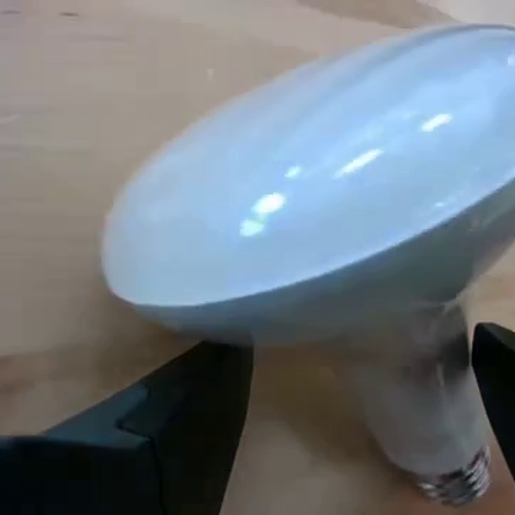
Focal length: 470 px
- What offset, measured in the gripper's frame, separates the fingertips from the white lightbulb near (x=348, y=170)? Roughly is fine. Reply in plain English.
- It's 0 in to the left, 2 in up and 1 in back.
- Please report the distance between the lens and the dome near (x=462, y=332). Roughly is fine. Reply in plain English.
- Its depth is about 4 in.
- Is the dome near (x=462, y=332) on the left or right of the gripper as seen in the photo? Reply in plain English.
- I'm going with right.
